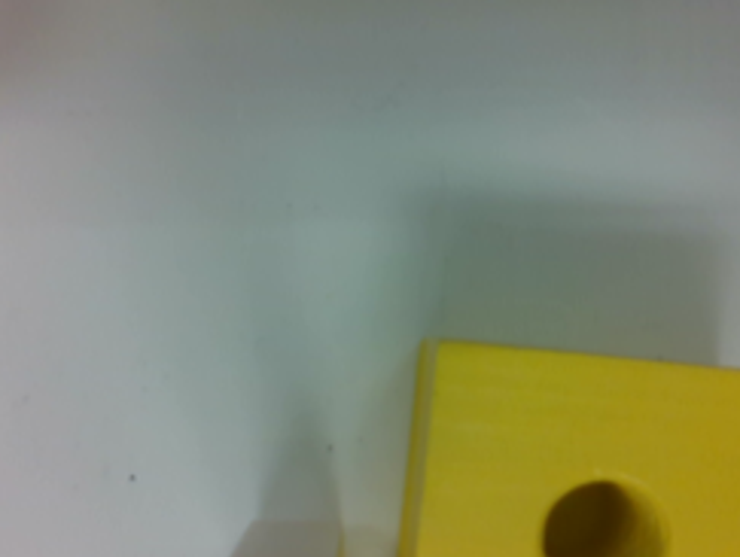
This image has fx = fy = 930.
### Give me the direct distance from the spot at column 275, row 123 to the spot at column 397, row 74. (in cm)
2.1 cm

### Judge whether the spot at column 275, row 123 lies more than 30 cm away from the camera. (Y/N)
N

### Along the viewing direction, how far away is the spot at column 98, row 162? (in cm)
15.0 cm

### Checking: how far is the spot at column 701, row 184 from my camera right now? (in cm)
15.0 cm

### How far does the spot at column 348, row 287 sit from the spot at column 701, row 184? (in cm)
5.9 cm

### The spot at column 628, row 150 — depth? (in cm)
15.0 cm

